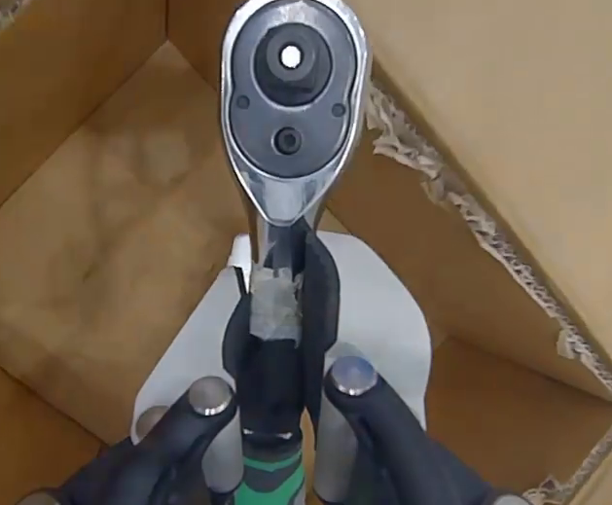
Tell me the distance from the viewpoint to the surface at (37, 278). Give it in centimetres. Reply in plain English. The surface at (37, 278) sits 28.5 centimetres from the camera.
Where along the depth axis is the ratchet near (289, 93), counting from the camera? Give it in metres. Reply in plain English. The ratchet near (289, 93) has a depth from the camera of 0.103 metres.
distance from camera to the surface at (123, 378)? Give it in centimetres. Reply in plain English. Relative to the camera, the surface at (123, 378) sits at a depth of 30.6 centimetres.
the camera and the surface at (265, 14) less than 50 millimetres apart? no
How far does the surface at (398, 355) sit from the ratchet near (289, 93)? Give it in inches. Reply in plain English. From the ratchet near (289, 93) to the surface at (398, 355) it is 2.4 inches.
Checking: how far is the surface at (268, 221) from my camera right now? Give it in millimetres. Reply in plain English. The surface at (268, 221) sits 113 millimetres from the camera.
